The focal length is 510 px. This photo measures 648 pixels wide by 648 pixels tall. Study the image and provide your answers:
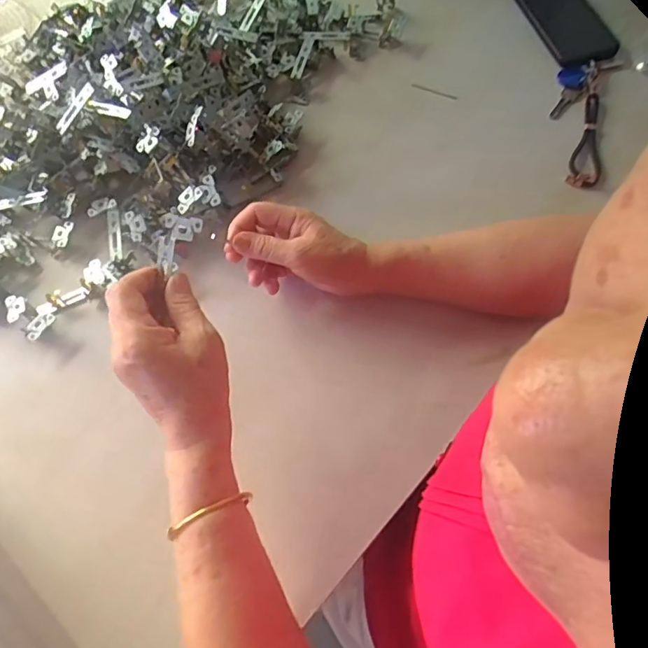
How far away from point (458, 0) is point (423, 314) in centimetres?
60.2

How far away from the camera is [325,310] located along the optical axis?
53.2cm

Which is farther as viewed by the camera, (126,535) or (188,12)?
(188,12)

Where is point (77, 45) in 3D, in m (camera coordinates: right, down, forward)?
(-0.328, -0.371, 0.681)

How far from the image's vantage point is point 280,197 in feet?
1.972

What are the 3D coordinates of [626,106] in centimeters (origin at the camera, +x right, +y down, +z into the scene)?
(36.2, -26.1, 61.1)

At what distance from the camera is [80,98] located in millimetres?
564

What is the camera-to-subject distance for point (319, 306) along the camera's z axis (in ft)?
1.746

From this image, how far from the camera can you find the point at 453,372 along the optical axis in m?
0.510

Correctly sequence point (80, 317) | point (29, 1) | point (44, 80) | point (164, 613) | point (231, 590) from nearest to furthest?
point (231, 590), point (164, 613), point (80, 317), point (44, 80), point (29, 1)

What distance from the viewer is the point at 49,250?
0.605 meters

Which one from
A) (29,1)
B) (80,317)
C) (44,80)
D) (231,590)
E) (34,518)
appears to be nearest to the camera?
(231,590)

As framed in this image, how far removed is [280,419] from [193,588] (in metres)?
0.187

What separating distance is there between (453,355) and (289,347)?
0.167 meters

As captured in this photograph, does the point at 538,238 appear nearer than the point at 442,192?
Yes

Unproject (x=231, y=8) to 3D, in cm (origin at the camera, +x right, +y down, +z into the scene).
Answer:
(-12.3, -42.1, 68.4)

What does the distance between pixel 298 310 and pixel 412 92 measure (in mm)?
338

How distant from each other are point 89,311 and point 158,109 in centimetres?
24.8

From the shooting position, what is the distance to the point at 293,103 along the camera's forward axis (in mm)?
654

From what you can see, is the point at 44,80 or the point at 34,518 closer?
the point at 34,518

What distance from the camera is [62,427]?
1.708 ft

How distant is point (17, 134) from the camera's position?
595 mm

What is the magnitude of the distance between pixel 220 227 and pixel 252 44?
26.8 cm
